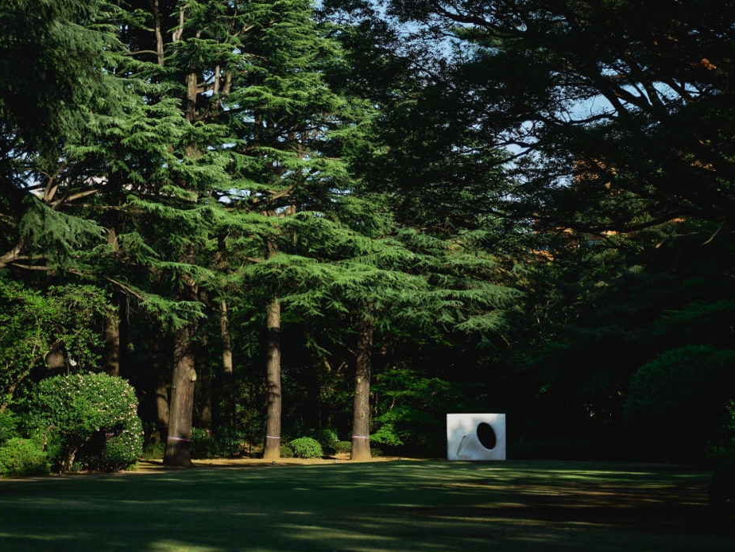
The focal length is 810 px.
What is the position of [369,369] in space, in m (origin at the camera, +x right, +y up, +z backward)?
(0.08, -3.46, -29.95)

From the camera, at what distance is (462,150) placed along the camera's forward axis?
12.4m

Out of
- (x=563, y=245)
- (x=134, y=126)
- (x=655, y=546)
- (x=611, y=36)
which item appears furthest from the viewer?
(x=134, y=126)

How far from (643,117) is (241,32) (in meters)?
17.9

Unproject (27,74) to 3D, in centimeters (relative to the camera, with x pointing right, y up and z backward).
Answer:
(-608, 360, -1419)

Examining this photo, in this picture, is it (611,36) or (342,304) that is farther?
(342,304)

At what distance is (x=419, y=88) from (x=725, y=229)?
7.13 m

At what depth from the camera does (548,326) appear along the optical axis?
3000cm

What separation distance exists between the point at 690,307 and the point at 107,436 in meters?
16.9

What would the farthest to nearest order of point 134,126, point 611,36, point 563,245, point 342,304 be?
1. point 342,304
2. point 134,126
3. point 563,245
4. point 611,36

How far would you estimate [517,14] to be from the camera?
1144cm

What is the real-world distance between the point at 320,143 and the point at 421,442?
42.5 feet

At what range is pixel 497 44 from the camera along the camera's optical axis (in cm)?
1181

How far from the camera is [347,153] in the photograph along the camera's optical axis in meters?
25.8

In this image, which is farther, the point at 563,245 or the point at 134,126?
the point at 134,126

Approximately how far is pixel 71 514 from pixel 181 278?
13.7 metres

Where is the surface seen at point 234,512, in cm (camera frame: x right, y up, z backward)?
(-151, -269, -912)

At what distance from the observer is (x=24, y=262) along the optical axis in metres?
19.0

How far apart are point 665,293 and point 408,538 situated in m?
21.9

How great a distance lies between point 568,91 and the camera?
11.4 meters

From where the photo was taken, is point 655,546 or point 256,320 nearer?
point 655,546

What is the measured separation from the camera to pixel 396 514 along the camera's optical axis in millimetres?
9187

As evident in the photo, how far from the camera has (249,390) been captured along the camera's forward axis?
34.5m
